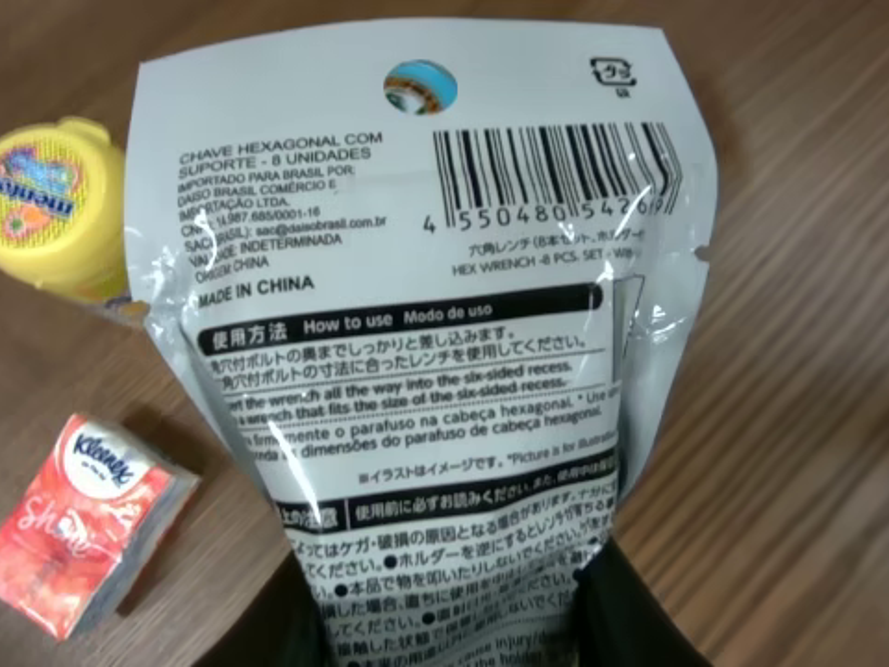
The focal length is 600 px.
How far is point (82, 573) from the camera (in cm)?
22.6
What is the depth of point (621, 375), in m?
0.074
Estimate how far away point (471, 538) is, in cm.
6.9
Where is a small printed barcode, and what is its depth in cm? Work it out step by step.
Position in the image: (550, 165)
Opposite edges: (439, 178), (678, 164)
Apparent span = √((678 - 439)² + (178 - 164)²) = 239 px
Real span ≈ 3.1 cm
Depth = focal length × real span / apparent span = 600 × 3.1 / 239 = 7.8 cm
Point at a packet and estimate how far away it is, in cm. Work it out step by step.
Position in the image: (423, 184)
Opposite edges: (156, 342), (684, 342)
Apparent span = 684 - 156 = 528 px
Real span ≈ 6.4 cm
Depth = focal length × real span / apparent span = 600 × 6.4 / 528 = 7.3 cm
